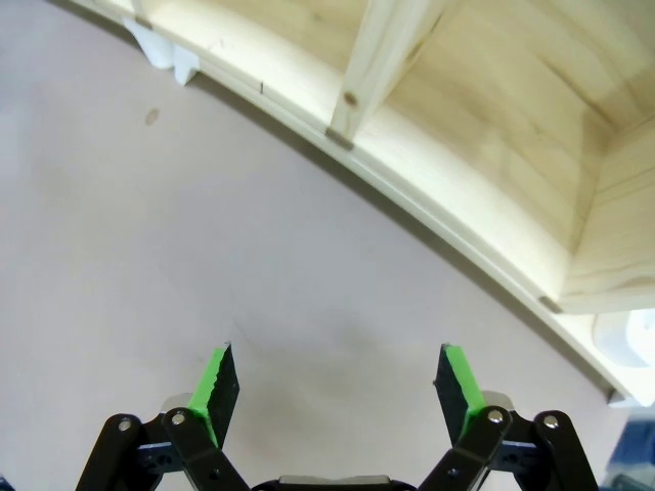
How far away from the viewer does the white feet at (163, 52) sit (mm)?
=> 270 millimetres.
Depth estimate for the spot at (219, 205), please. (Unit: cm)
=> 27.6 centimetres.
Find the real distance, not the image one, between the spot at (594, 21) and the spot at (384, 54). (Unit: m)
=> 0.202 metres.
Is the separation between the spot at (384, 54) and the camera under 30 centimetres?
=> Yes.
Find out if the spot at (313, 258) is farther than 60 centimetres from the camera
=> No.
